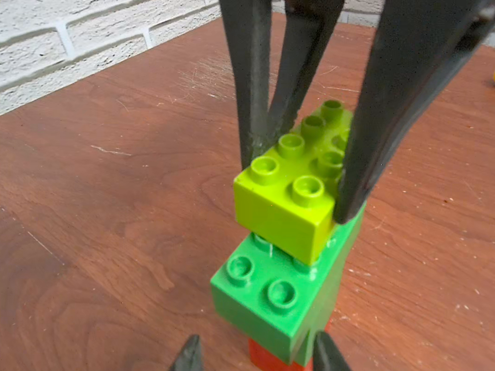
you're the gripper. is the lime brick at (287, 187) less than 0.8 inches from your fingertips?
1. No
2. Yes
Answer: 1.
